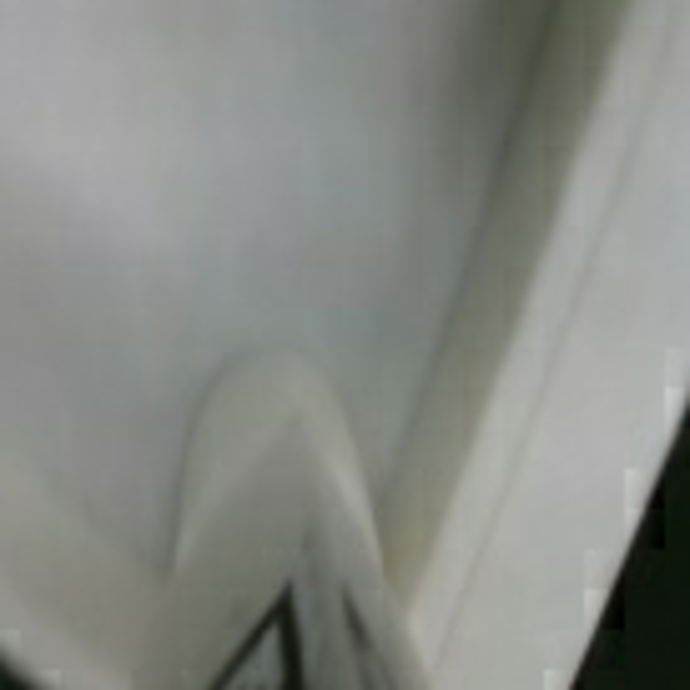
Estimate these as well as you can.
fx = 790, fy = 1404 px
Straight-line distance, the spot at pixel (168,173) to the spot at pixel (541,455) (cm)? Digits only.
=> 7.0
what is distance of the spot at pixel (108,365) to the camera
(Unit: cm) Digits only.
=> 14.5
Estimate the distance from the camera to the spot at pixel (435,637). (Unit: cm) Digits only.
=> 13.1
Compute the norm of the vector from the spot at pixel (314,319) to the spot at pixel (435,637). (Unit: cm) Digits only.
=> 4.0
